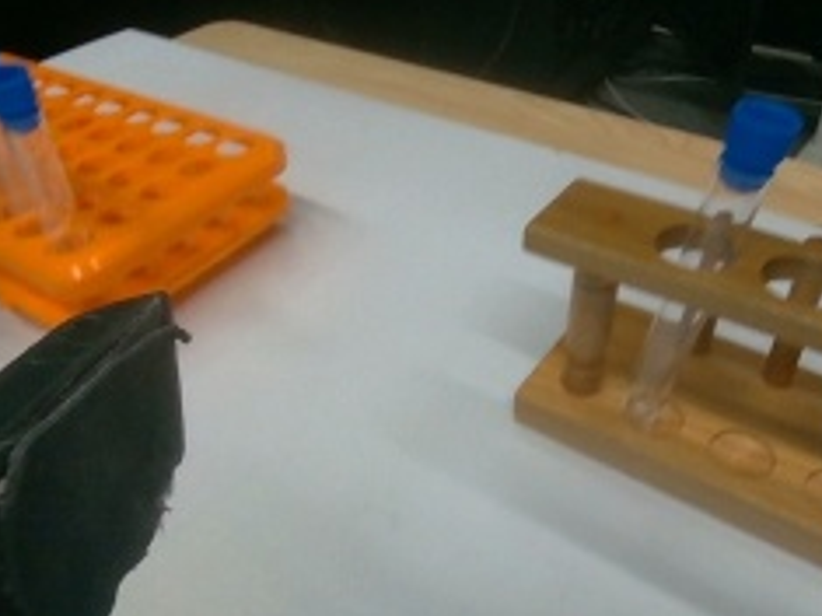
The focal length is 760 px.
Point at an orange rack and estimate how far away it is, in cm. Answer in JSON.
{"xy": [180, 194], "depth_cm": 31.8}
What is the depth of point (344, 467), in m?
0.264
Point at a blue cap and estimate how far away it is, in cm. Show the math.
Location: (764, 124)
Opposite edges: (733, 187), (775, 103)
Apparent size = √((775 − 733)² + (187 − 103)²) = 94 px
Real size ≈ 2.3 cm
Depth = focal length × real size ÷ apparent size = 760 × 2.3 ÷ 94 = 18.6 cm
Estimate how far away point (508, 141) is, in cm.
44.3
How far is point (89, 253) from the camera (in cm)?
28.6
